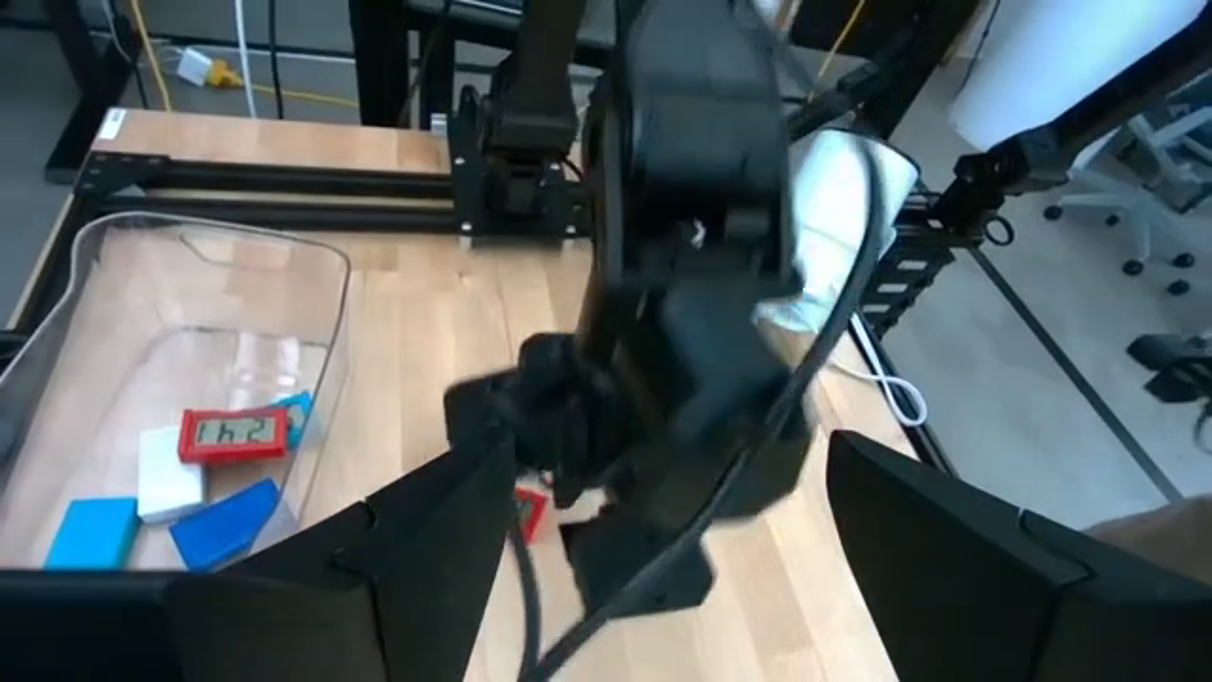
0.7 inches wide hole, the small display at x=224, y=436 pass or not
Nope
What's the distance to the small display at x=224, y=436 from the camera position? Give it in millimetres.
I'd say 414 millimetres.
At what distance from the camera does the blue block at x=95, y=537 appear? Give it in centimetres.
It's 36.7 centimetres away.
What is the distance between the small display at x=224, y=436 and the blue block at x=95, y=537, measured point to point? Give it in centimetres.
roughly 8.7 centimetres
